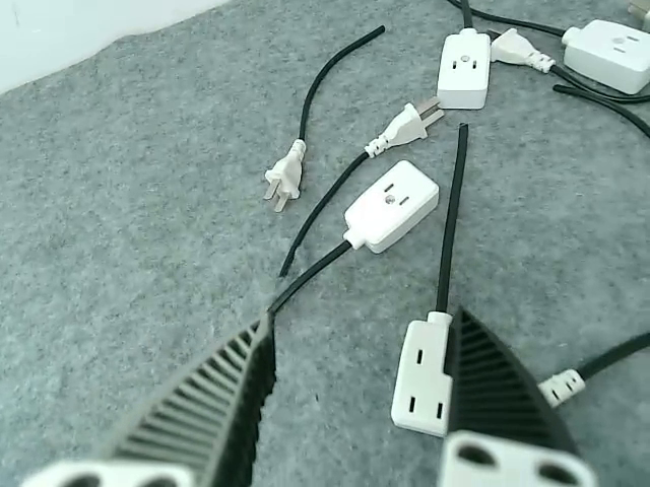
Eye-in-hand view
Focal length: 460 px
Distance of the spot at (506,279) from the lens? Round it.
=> 24cm
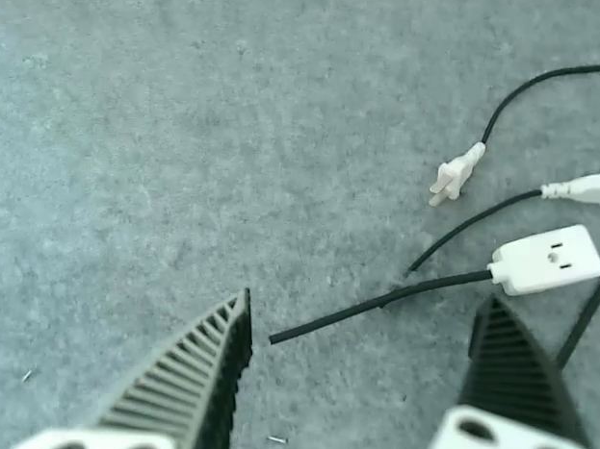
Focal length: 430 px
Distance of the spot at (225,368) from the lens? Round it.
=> 10cm
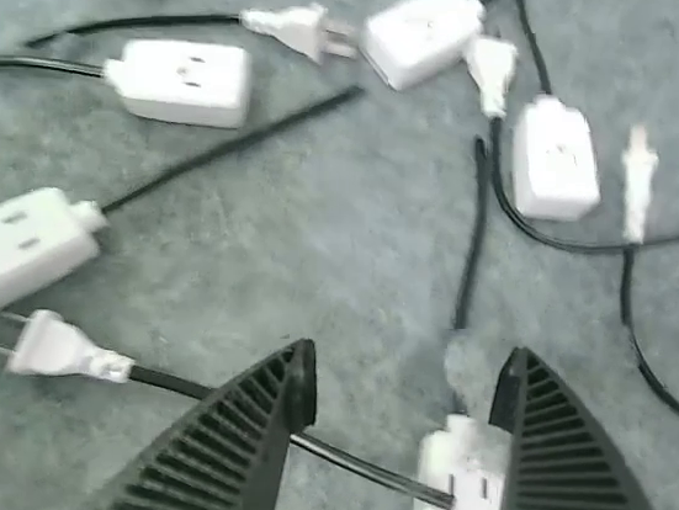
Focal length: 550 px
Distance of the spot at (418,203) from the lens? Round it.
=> 25cm
